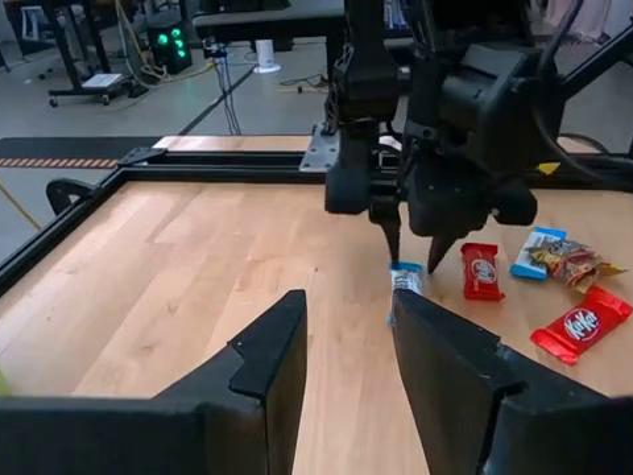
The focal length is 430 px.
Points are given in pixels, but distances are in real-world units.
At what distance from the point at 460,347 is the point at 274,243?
1.444ft

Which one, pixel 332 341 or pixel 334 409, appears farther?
pixel 332 341

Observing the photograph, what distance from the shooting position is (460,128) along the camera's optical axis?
11.65 inches

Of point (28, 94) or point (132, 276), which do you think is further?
point (28, 94)

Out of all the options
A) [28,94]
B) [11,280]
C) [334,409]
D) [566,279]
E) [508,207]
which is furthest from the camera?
[28,94]

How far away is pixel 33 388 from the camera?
1.161ft

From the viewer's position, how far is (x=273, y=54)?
523.1 cm

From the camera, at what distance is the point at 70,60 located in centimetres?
411.8

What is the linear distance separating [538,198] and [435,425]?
0.55 metres

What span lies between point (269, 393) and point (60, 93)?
515.1 centimetres

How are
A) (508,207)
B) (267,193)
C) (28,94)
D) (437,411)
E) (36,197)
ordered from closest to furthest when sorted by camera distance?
(437,411) < (508,207) < (267,193) < (36,197) < (28,94)

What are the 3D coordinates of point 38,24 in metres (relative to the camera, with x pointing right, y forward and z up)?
(-2.758, 4.179, 2.115)

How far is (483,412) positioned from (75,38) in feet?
17.42

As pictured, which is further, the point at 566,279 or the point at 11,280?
the point at 11,280

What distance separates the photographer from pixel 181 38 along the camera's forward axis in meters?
4.87

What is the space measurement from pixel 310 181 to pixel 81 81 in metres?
4.70

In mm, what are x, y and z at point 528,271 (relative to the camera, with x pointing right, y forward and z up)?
(209, 423, -33)

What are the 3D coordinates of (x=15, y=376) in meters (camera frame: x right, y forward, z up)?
(-0.263, 0.364, -0.122)

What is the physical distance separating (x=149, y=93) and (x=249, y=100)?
4.008ft

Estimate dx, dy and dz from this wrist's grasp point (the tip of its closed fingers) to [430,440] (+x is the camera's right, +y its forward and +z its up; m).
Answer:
(0.014, -0.026, -0.020)

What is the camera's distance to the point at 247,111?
3617mm

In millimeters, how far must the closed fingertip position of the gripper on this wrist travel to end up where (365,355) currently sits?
267

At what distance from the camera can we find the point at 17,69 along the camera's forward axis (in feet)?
17.79

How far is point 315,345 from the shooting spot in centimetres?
37.5

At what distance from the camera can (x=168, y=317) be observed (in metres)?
0.41

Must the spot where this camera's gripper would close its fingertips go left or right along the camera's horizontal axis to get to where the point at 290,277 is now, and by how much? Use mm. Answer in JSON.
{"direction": "left", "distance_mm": 36}

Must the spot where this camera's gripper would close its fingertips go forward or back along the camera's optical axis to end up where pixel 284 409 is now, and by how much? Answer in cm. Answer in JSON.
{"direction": "back", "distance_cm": 3.8}
